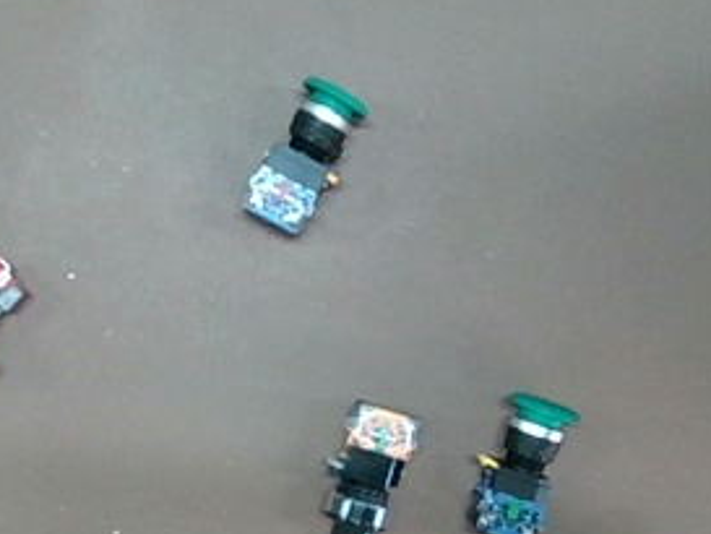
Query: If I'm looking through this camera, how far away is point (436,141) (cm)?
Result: 56.9
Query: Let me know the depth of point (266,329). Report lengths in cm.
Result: 55.6
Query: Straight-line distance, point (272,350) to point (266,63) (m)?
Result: 0.156
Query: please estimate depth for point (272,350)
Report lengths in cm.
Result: 55.6
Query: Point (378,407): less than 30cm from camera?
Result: no
